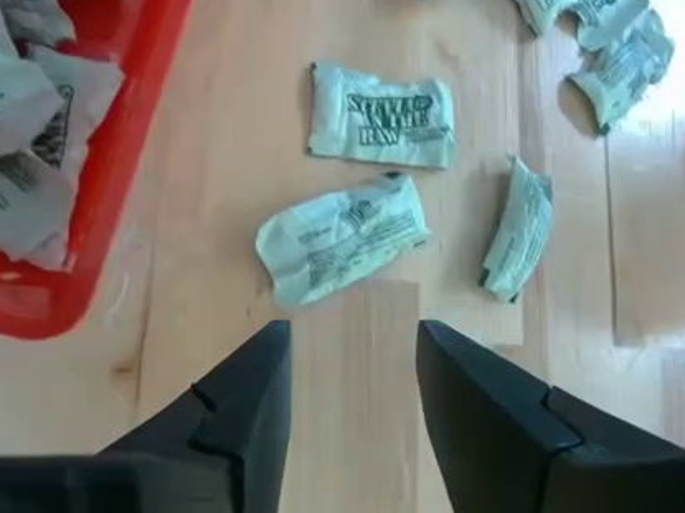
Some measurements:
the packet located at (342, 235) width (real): 0.028 m
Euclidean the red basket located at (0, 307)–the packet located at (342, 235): 0.097 m
